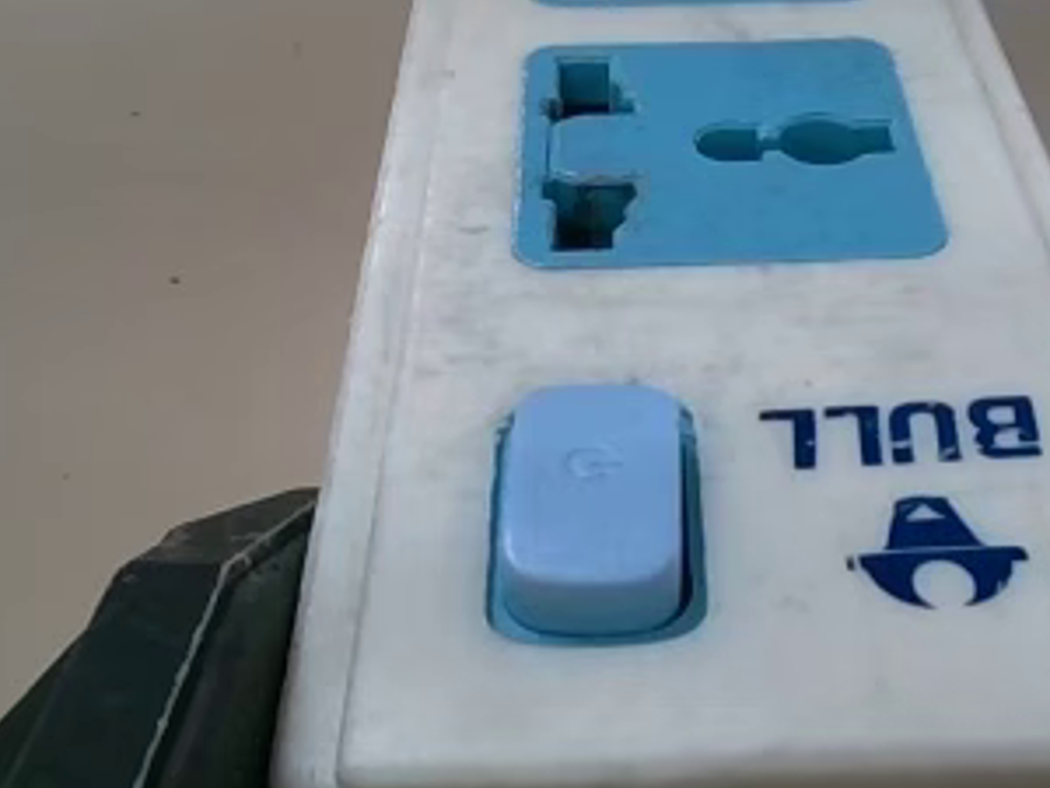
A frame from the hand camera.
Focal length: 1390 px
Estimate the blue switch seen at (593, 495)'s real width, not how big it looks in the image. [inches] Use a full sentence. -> Edge to edge, the blue switch seen at (593, 495) spans 0.4 inches.
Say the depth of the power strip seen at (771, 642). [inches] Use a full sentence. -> The estimated depth of the power strip seen at (771, 642) from the camera is 2.9 inches.
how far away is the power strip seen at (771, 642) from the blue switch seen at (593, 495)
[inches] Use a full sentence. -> The power strip seen at (771, 642) lies at a distance from the blue switch seen at (593, 495) of about 0.5 inches.
